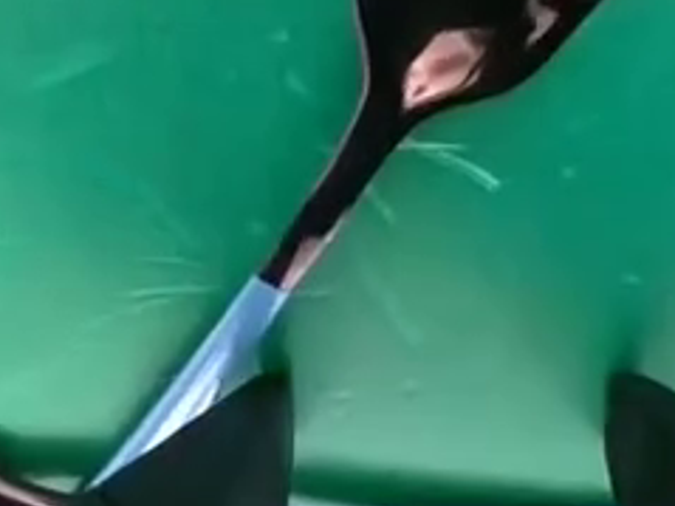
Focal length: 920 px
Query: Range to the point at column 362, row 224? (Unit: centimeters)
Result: around 10.3 cm
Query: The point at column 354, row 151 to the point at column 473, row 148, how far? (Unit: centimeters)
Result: around 1.3 cm
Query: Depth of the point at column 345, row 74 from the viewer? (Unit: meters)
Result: around 0.095 m
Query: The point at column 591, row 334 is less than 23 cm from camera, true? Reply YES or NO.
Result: YES
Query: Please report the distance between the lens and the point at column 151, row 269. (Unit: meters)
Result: around 0.108 m
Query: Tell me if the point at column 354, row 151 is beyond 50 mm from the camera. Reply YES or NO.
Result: YES
